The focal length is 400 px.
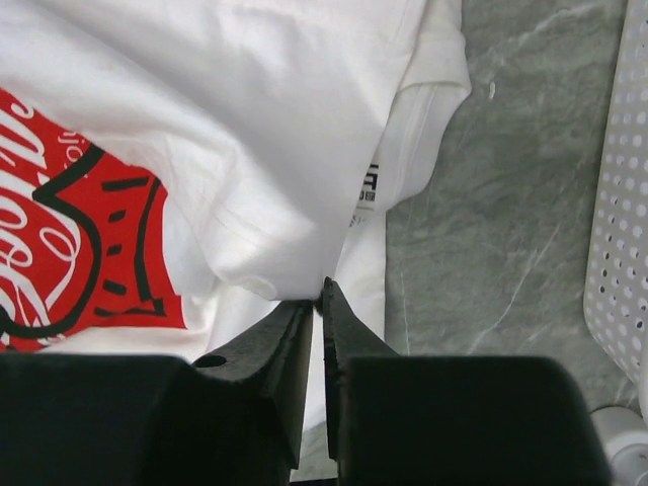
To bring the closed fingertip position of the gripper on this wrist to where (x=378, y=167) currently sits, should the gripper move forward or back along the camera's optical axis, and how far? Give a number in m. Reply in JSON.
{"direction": "forward", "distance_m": 0.063}

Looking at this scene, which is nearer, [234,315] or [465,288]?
[234,315]

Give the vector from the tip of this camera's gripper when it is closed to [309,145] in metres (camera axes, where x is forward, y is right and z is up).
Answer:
(0.057, -0.006, 0.068)

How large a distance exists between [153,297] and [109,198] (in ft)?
0.217

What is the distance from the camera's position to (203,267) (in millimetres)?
222

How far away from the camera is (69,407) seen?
31mm

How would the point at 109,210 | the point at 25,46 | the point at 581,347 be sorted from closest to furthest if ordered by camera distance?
the point at 25,46 < the point at 109,210 < the point at 581,347

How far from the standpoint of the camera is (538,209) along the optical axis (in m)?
0.256

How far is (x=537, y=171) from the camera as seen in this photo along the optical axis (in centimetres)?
24.9

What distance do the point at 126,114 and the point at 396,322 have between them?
201 mm

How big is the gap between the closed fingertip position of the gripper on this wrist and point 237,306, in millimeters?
114

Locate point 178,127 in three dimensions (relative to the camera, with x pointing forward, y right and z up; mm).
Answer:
(168, -65, 48)

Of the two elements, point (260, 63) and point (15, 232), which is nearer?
point (260, 63)

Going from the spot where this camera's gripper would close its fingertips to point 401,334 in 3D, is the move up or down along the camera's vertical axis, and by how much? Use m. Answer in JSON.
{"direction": "down", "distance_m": 0.046}

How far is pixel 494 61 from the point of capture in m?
0.229

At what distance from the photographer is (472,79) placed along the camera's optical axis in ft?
0.758

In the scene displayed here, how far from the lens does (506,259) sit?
265 millimetres

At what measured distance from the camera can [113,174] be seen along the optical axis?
0.755 feet

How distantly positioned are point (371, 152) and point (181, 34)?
11.3 centimetres

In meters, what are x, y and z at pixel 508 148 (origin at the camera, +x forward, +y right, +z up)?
(0.244, 0.109, 0.057)

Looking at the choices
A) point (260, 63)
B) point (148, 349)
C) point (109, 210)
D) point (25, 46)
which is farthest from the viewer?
point (148, 349)

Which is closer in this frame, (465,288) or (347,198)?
(347,198)

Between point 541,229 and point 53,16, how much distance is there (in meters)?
0.287

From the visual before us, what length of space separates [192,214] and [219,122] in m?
0.042

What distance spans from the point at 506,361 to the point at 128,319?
0.262m

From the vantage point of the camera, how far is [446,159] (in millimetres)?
243

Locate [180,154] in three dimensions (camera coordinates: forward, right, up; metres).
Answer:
(0.172, -0.066, 0.038)
